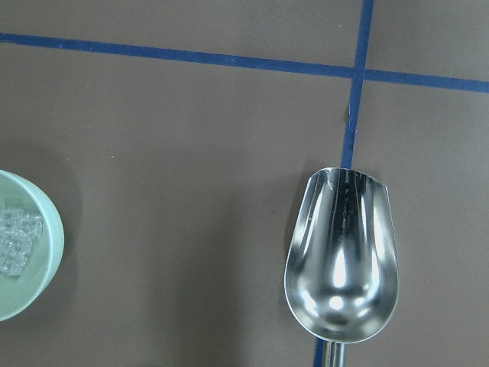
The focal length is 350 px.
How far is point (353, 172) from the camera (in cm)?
32.4
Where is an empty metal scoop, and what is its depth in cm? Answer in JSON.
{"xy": [341, 261], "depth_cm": 31.3}
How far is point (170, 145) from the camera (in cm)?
34.2
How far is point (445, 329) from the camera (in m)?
0.332
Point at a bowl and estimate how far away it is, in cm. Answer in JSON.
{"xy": [38, 261], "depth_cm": 33.9}
